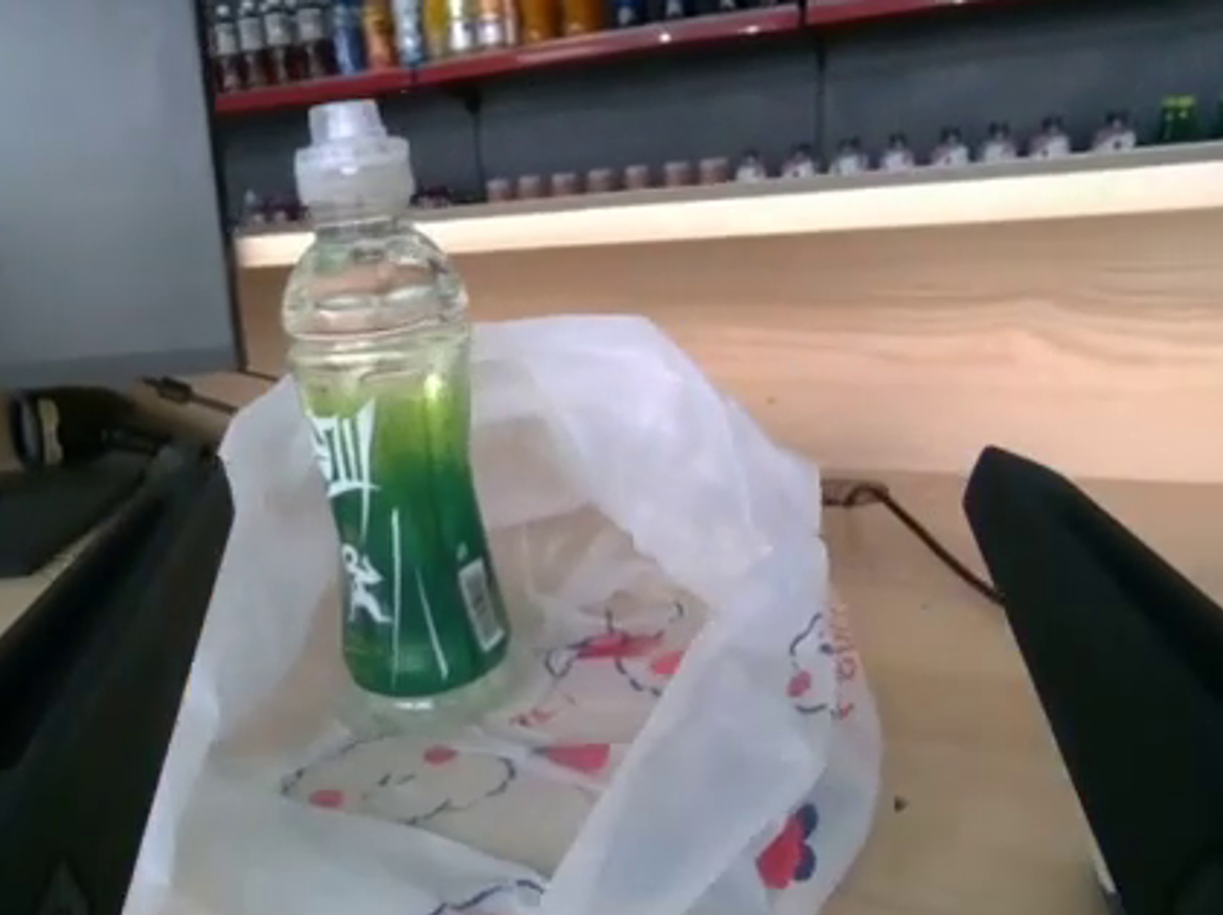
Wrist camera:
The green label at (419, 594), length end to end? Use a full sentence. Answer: The maximum extent of the green label at (419, 594) is roughly 12.7cm.
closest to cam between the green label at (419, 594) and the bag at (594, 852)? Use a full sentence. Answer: Looking at the green label at (419, 594) and the bag at (594, 852), what sits nearer the lens is the bag.
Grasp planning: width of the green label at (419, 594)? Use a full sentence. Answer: The real width of the green label at (419, 594) is roughly 5.8cm.
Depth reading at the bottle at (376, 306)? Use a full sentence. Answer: The camera is separated from the bottle at (376, 306) by 34.9cm.
